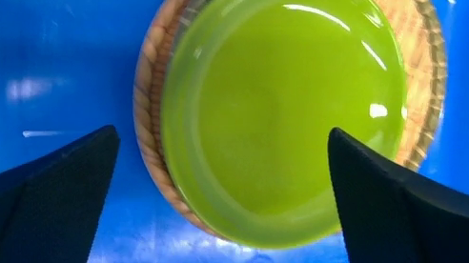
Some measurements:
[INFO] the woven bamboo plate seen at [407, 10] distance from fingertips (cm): 14.5
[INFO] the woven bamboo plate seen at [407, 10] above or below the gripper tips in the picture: above
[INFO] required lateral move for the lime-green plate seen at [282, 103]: right
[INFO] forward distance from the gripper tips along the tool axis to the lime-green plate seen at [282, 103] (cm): 3.8
